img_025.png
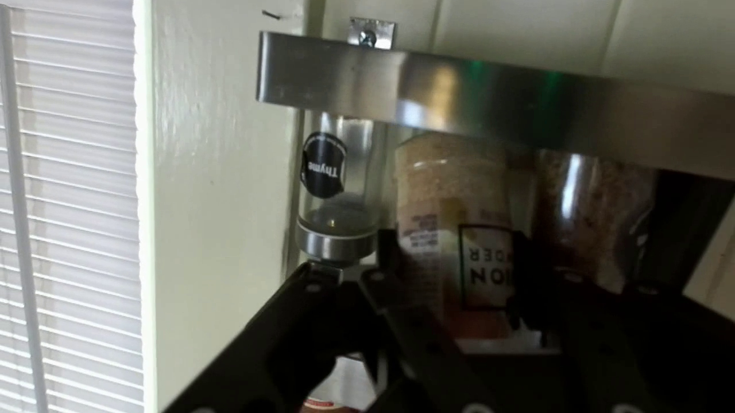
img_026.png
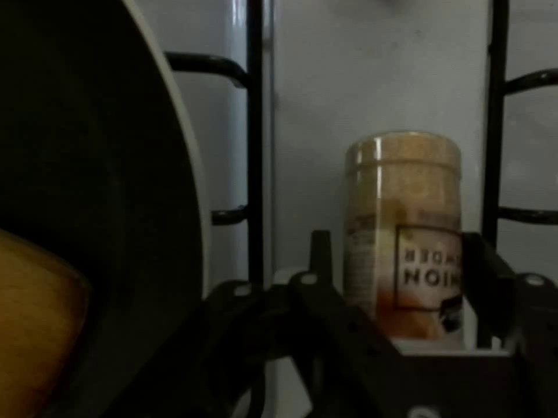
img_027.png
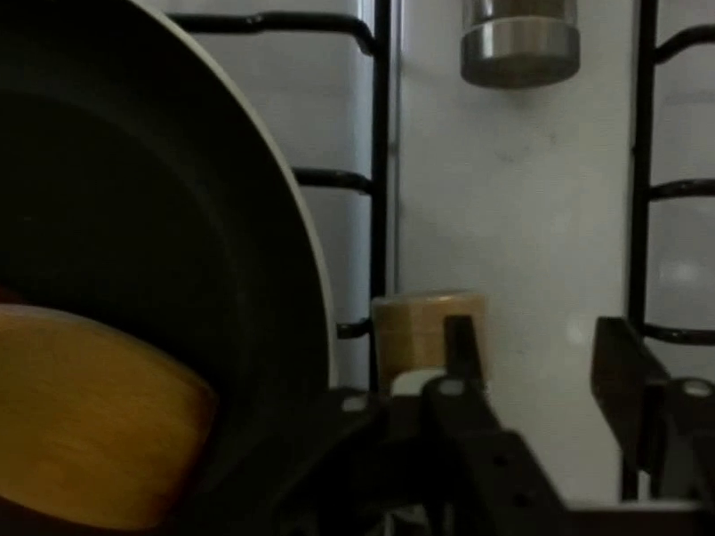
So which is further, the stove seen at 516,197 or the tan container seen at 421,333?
the stove
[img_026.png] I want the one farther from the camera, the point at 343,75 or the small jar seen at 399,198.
the point at 343,75
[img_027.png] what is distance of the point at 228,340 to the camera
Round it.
about 25 cm
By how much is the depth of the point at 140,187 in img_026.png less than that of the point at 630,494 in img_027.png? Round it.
12 cm
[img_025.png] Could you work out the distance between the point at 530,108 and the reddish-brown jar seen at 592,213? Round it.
about 4 cm
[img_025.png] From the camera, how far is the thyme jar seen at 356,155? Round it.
about 19 cm
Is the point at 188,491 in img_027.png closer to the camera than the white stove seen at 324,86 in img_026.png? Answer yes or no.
no
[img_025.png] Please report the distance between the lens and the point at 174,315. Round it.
about 28 cm
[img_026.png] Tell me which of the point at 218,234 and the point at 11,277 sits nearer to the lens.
the point at 11,277
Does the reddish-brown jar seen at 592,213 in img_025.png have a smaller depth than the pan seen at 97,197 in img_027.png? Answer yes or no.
yes
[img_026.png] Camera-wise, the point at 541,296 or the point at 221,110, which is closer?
the point at 541,296
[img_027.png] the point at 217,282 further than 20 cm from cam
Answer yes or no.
yes
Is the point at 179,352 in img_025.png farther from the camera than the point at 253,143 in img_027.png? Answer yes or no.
yes
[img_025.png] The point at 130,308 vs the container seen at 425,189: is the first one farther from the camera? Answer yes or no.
yes
